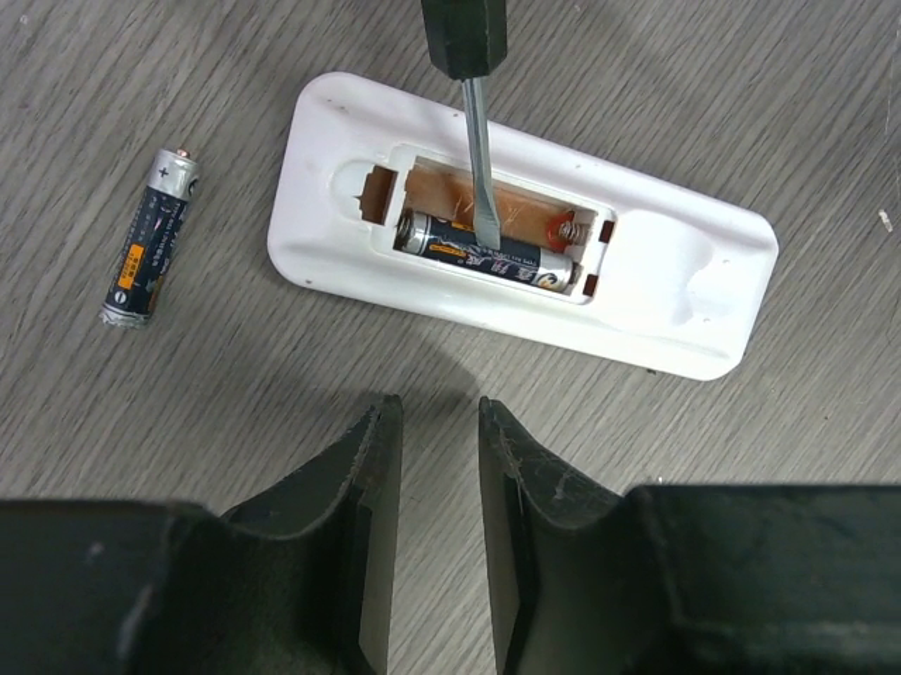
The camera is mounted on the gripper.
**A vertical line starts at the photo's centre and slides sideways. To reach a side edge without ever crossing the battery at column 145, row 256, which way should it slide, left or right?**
Right

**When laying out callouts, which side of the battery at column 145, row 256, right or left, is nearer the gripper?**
Right

